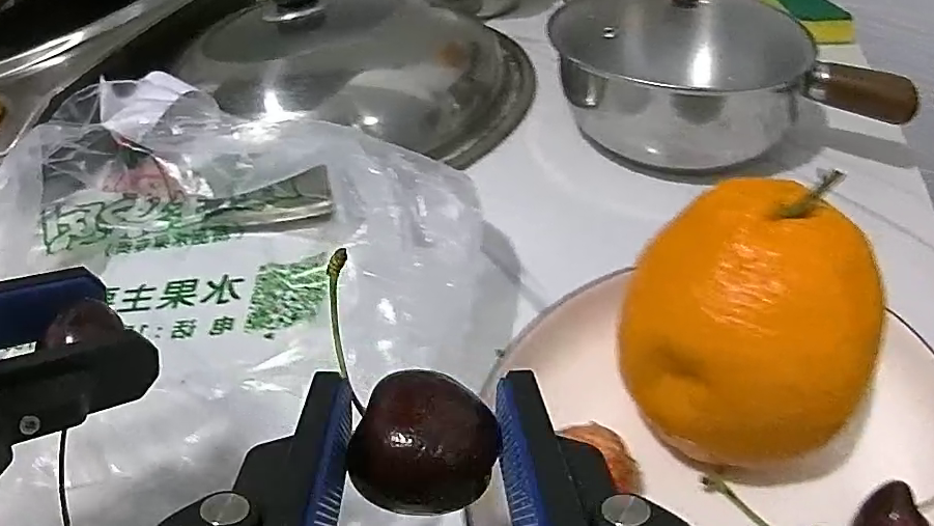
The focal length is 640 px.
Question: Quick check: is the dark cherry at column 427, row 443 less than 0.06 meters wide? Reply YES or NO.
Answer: YES

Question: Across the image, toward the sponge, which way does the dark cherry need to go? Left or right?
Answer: Right

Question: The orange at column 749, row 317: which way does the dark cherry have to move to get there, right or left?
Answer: Right

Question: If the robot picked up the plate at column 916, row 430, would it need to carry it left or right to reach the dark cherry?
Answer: Left

